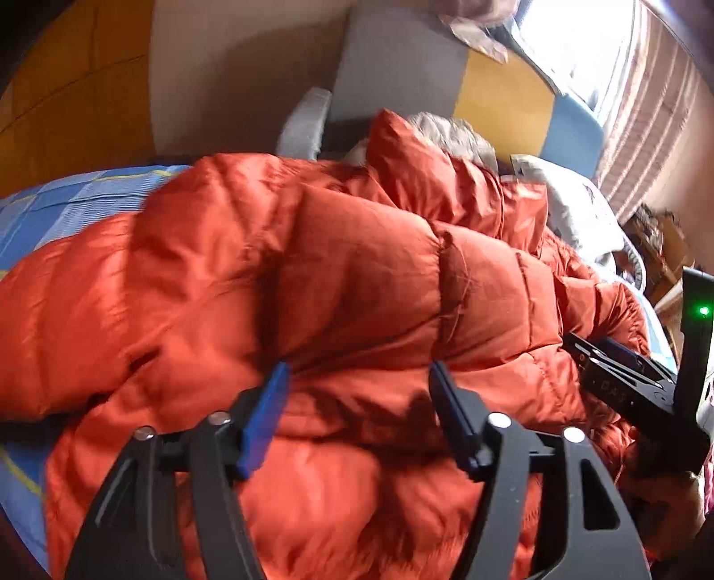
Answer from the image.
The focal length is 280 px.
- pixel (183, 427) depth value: 8.6 centimetres
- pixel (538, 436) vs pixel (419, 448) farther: pixel (419, 448)
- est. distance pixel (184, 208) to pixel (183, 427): 13.0 centimetres
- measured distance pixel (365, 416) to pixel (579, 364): 16.8 centimetres
